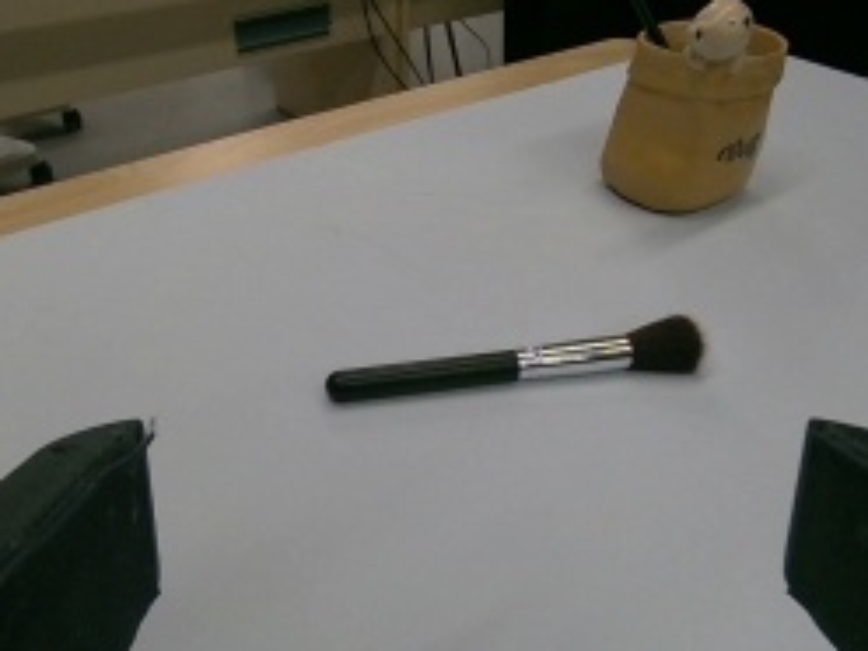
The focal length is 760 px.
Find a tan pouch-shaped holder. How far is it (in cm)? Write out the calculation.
Location: (687, 117)
Endpoints: (625, 91), (762, 135)
Apparent size = √((762 − 625)² + (135 − 91)²) = 144 px
Actual size ≈ 7.3 cm
Distance = focal length × actual size / apparent size = 760 × 7.3 / 144 = 38.5 cm
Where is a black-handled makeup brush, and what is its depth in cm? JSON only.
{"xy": [516, 362], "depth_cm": 29.3}
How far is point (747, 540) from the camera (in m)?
0.24
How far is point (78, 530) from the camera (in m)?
0.08
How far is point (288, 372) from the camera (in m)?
0.30
